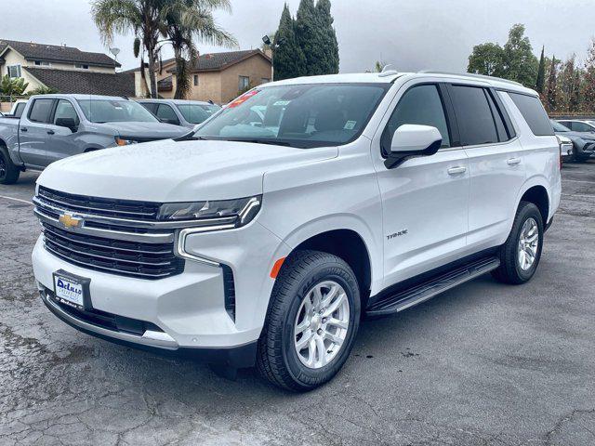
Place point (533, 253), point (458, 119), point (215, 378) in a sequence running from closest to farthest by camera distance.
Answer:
point (215, 378), point (458, 119), point (533, 253)

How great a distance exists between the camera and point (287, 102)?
14.9 feet

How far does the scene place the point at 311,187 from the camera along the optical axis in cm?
343

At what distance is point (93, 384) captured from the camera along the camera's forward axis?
3.68m

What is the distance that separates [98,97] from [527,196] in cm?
833

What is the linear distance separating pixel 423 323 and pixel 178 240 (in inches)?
98.6

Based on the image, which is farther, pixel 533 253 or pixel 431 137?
pixel 533 253

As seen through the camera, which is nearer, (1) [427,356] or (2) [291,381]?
(2) [291,381]

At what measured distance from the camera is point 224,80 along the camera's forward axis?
45.7m

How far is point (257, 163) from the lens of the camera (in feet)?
10.9

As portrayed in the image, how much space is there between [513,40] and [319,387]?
227 feet

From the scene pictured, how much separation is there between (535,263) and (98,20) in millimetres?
25593

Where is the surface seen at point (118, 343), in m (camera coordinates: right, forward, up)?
(-0.95, 3.28, -0.64)

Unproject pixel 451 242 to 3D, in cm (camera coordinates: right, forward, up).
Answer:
(117, 466, -15)

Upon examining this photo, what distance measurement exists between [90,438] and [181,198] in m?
1.29

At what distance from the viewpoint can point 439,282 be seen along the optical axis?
15.2ft

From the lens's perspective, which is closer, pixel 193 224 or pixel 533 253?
pixel 193 224

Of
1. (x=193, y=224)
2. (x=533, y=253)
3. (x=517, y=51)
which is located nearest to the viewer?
(x=193, y=224)

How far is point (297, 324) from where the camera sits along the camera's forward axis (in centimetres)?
352

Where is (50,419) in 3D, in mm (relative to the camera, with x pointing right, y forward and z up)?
(-1307, 3260, -1041)

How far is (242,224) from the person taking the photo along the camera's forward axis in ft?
10.0

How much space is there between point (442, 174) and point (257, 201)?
1833 mm

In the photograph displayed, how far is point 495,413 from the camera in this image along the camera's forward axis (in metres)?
3.40
